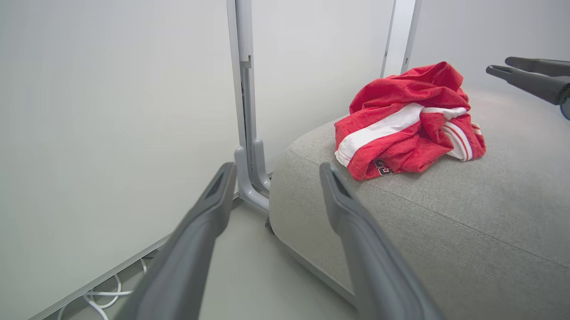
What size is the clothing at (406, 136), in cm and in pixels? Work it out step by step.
True size ≈ 15.7 cm
Edge pixels: (391, 76), (415, 171)
Size in the image = √((415 − 391)² + (171 − 76)²) = 98 px
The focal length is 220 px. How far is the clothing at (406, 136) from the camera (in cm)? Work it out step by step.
Distance = focal length × true size / size in the image = 220 × 15.7 / 98 = 35.2 cm
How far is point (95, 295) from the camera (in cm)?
50.5
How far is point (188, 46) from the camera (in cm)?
48.2
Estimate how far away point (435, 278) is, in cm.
28.0
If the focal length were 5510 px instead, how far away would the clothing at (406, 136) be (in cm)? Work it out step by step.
Distance = focal length × true size / size in the image = 5510 × 15.7 / 98 = 882.7 cm
